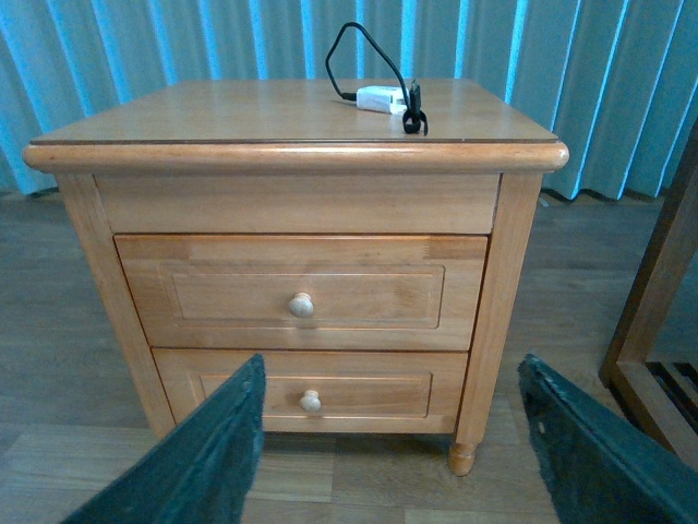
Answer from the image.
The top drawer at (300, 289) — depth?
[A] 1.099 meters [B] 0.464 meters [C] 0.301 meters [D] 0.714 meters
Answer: B
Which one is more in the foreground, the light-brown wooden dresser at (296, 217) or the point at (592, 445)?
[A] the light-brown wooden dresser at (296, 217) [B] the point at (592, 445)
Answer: B
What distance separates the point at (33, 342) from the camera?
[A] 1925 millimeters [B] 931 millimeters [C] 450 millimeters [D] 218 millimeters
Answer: B
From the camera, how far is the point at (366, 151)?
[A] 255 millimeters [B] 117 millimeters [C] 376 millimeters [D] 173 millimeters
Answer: C
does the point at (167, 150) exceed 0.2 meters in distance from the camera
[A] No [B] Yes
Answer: B
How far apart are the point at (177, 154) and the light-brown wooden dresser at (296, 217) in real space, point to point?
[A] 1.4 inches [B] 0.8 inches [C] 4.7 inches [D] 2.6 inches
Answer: C
